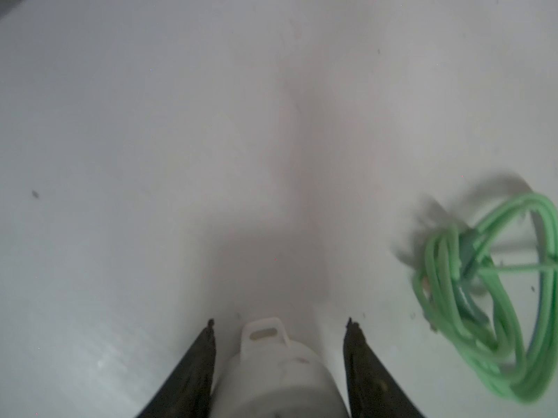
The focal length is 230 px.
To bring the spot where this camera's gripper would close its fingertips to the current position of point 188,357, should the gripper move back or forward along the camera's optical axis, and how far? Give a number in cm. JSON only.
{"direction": "back", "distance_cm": 1.8}

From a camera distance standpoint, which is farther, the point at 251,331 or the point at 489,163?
the point at 489,163

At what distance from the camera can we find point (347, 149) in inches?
4.42

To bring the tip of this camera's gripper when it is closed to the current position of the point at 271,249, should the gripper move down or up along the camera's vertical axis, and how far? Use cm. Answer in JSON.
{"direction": "up", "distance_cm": 3.2}

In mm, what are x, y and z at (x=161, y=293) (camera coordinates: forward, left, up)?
(93, 46, -31)

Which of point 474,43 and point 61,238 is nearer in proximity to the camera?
point 61,238

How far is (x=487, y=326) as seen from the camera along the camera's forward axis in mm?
104

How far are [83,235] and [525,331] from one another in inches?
9.06

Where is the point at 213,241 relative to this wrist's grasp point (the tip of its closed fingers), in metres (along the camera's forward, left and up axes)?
(0.003, 0.026, 0.036)

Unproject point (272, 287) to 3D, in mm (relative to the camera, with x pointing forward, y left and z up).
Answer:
(104, 3, -32)

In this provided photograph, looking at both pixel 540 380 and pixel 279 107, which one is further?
pixel 540 380

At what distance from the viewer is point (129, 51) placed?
0.298ft

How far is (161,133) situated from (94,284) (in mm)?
59

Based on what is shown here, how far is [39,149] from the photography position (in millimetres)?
84

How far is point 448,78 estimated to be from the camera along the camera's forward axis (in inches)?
5.00

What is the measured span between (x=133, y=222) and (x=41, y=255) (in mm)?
31

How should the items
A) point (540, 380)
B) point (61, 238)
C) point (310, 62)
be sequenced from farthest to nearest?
point (540, 380) → point (310, 62) → point (61, 238)

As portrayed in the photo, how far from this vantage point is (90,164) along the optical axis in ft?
0.287

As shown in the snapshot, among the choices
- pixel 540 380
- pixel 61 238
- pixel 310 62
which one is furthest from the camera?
pixel 540 380

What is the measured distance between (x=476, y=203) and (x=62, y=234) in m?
0.194

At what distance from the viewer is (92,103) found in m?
0.088

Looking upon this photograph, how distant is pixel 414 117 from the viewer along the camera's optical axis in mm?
121

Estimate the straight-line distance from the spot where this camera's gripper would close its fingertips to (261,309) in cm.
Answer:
1.3

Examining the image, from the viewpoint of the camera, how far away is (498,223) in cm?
11.8

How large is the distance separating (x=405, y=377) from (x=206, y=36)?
17.6 cm

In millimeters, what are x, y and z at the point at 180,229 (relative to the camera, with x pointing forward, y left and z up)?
(95, 40, -7)

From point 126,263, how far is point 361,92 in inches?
4.93
